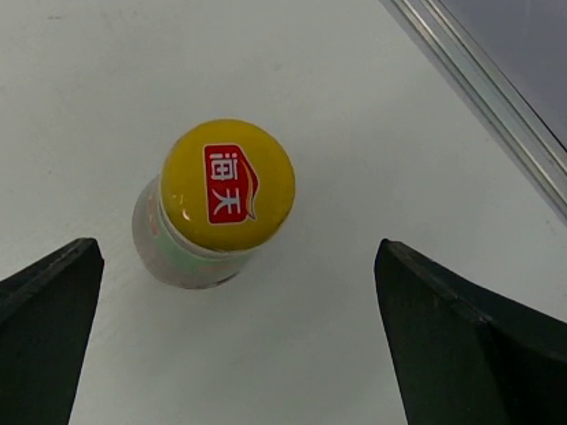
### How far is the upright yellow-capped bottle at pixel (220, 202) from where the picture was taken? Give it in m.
0.127 meters

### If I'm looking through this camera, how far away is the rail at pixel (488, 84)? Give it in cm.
38.2 centimeters

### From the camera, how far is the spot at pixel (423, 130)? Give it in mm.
354 millimeters

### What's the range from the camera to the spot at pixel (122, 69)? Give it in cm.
31.2 centimeters

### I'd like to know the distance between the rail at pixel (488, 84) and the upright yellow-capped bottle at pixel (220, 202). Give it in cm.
31.1 centimeters

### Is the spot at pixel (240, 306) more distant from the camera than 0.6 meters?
no

